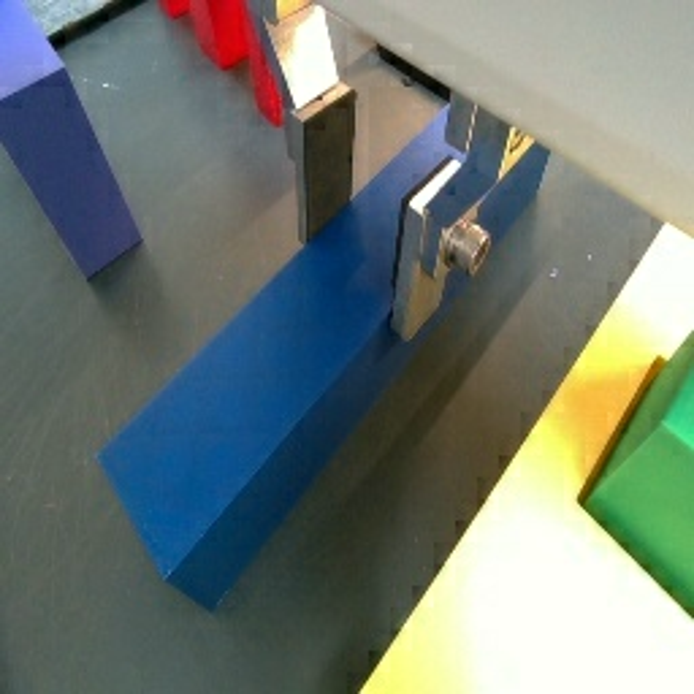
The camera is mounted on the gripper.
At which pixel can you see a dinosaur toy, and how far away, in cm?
No dinosaur toy in view.

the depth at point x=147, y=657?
13.1 cm.

